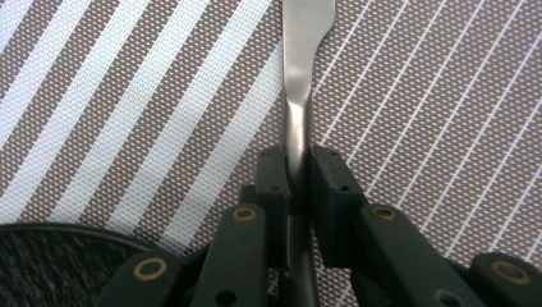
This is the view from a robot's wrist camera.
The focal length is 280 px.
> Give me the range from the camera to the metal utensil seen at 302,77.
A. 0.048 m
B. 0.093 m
B. 0.093 m
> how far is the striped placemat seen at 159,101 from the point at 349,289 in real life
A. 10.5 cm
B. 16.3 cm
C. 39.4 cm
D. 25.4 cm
A. 10.5 cm
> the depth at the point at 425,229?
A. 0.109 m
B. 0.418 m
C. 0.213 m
A. 0.109 m
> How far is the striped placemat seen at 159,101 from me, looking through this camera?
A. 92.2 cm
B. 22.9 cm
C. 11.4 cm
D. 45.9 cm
C. 11.4 cm
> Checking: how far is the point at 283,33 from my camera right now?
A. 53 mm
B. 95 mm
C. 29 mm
B. 95 mm
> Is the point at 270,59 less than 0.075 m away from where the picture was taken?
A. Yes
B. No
B. No
